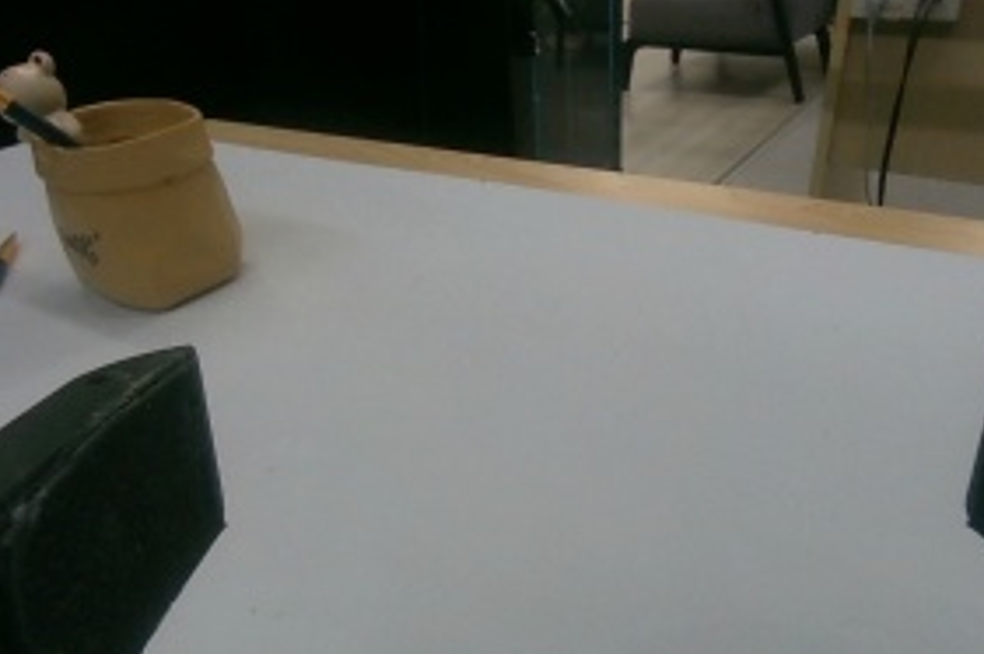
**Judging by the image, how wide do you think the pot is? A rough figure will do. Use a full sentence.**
Side to side, the width of the pot is about 3 in.

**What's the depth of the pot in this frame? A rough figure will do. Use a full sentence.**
The distance between the lens and the pot is 13 in.

